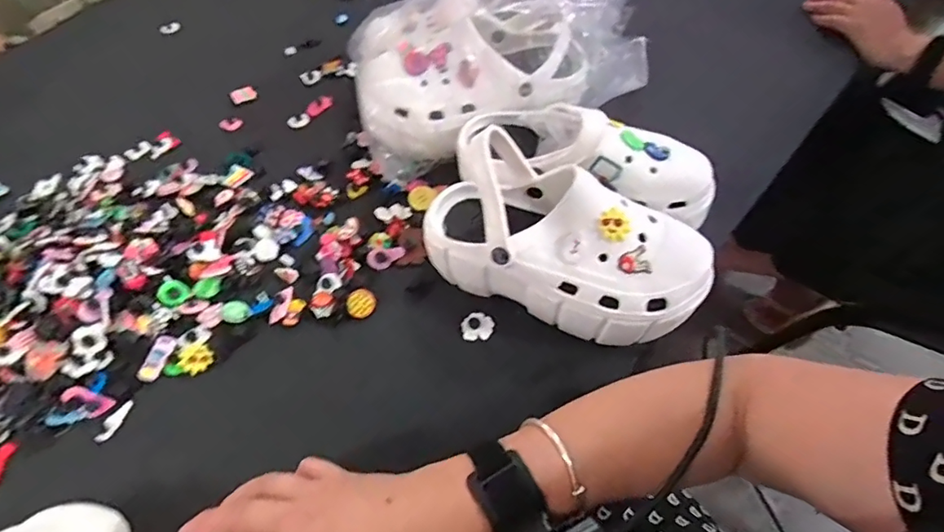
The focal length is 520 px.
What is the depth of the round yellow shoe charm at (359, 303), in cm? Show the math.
Endpoints: (345, 303), (377, 303)
Real size ~ 3.1 cm
Apparent size = 377 - 345 = 32 px
Distance from the camera = focal length * real size / apparent size = 520 * 3.1 / 32 = 50.4 cm
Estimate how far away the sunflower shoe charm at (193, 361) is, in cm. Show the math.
Endpoints: (177, 359), (215, 359)
Real size ~ 3.4 cm
Apparent size = 215 - 177 = 38 px
Distance from the camera = focal length * real size / apparent size = 520 * 3.4 / 38 = 46.5 cm
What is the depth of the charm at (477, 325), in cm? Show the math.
Endpoints: (460, 325), (495, 325)
Real size ~ 3.3 cm
Apparent size = 495 - 460 = 35 px
Distance from the camera = focal length * real size / apparent size = 520 * 3.3 / 35 = 49.0 cm
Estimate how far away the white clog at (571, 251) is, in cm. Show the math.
Endpoints: (443, 190), (692, 315)
Real size ~ 24.3 cm
Apparent size = sqrt((692 - 443)**2 + (315 - 190)**2) = 279 px
Distance from the camera = focal length * real size / apparent size = 520 * 24.3 / 279 = 45.3 cm
